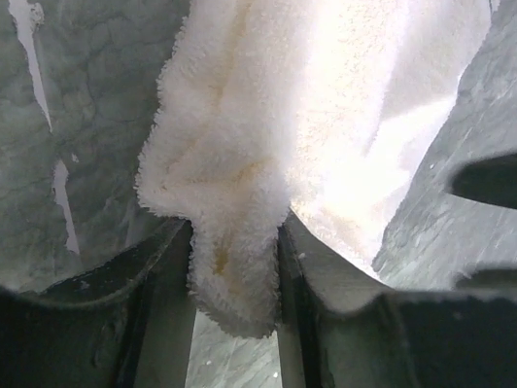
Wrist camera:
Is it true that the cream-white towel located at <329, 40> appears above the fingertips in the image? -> Yes.
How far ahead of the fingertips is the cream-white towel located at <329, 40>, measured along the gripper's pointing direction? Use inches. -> 1.3 inches.
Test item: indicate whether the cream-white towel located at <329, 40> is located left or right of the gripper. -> Right.
